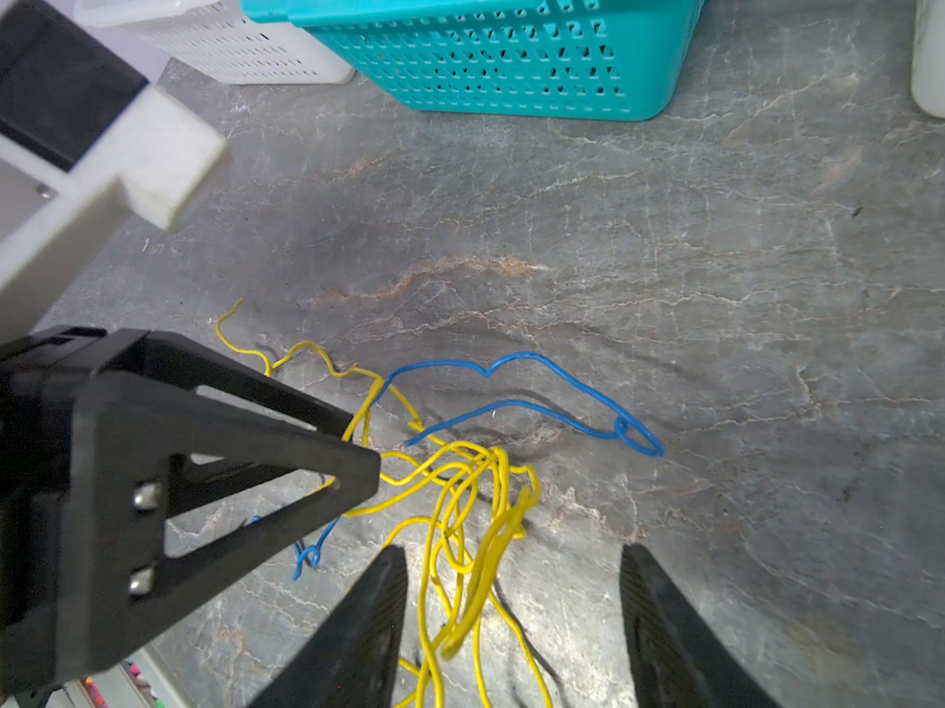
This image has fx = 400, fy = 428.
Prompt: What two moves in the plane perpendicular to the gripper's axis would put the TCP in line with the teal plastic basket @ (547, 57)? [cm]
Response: To center the teal plastic basket @ (547, 57) on the tool axis, the gripper moves 2.0 cm to the right and 11.5 cm up.

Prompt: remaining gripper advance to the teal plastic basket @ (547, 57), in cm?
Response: Roughly 16.5 cm.

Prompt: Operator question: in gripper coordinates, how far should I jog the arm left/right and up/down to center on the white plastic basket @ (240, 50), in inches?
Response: The gripper should go 8.5 in to the left and 5.5 in up.

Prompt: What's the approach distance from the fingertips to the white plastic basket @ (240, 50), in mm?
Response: Estimated 329 mm.

